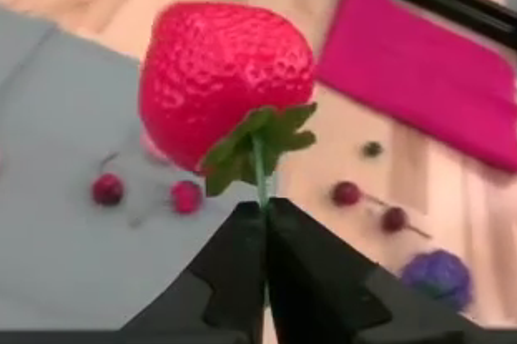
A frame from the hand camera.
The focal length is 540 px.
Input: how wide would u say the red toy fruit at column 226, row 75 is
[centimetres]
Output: 3.9 centimetres or so.
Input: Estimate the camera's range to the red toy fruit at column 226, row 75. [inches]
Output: That's 4.5 inches.
